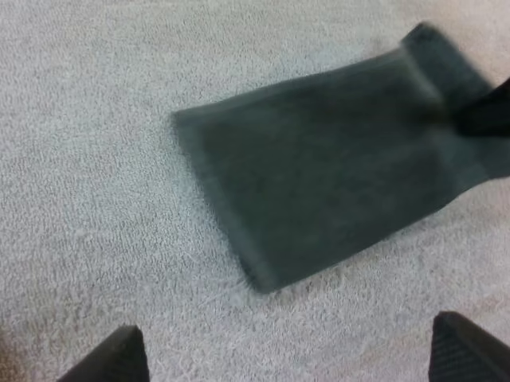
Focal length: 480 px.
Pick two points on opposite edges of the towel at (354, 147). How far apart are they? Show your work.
Real span ≈ 14.6 cm
Edge pixels: (319, 73), (394, 231)
Span in pixels = sqrt((394 - 319)^2 + (231 - 73)^2) = 175 px
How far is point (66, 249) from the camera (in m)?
0.292
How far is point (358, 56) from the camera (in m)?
0.443
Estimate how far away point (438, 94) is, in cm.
46.6
